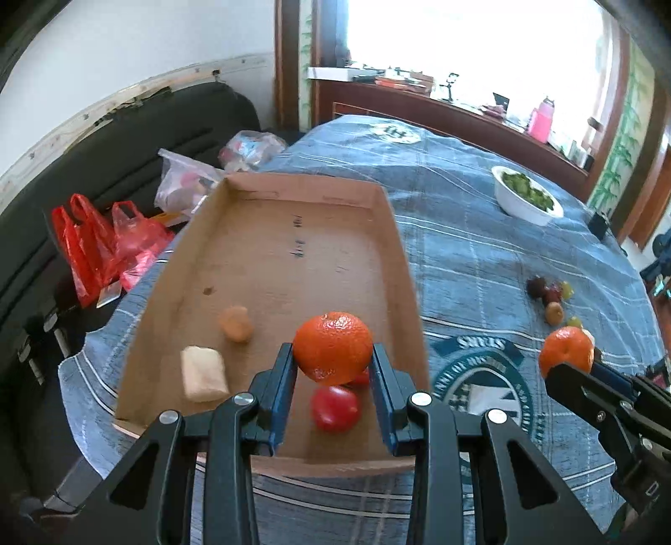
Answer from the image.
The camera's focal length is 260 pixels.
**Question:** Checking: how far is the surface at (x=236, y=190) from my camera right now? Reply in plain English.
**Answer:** The surface at (x=236, y=190) is at a depth of 305 millimeters.

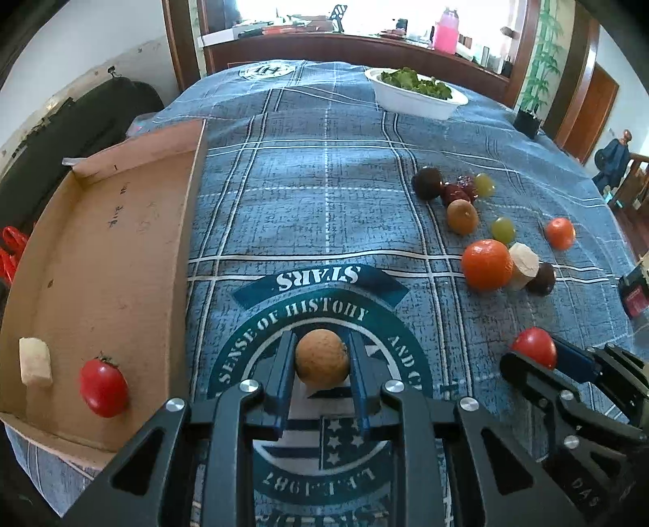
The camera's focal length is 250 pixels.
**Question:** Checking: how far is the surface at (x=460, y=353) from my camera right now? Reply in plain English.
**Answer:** The surface at (x=460, y=353) is at a depth of 125 millimeters.

